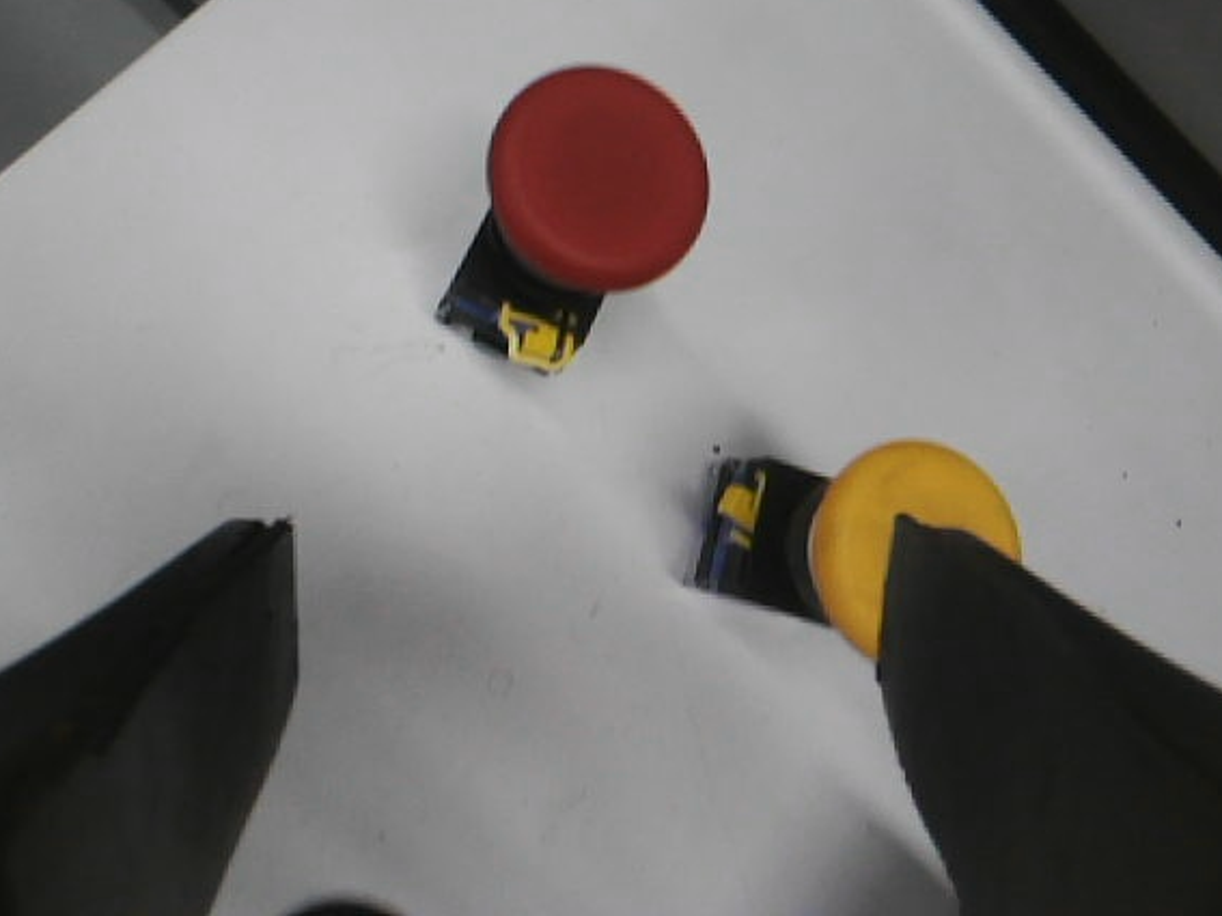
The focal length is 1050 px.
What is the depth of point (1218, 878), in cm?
6.5
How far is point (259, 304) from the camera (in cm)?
23.2
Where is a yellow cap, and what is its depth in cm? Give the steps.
Location: (929, 483)
Edges: (818, 592), (986, 474)
Size in the image = sqrt((986 - 818)^2 + (592 - 474)^2) = 205 px
True size ≈ 3.7 cm
Distance = focal length * true size / size in the image = 1050 * 3.7 / 205 = 19.0 cm
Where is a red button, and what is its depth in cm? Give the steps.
Location: (593, 162)
Edges: (599, 67), (599, 292)
Size in the image = 292 - 67 = 225 px
True size ≈ 3.8 cm
Distance = focal length * true size / size in the image = 1050 * 3.8 / 225 = 17.7 cm
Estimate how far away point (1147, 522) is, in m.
0.280
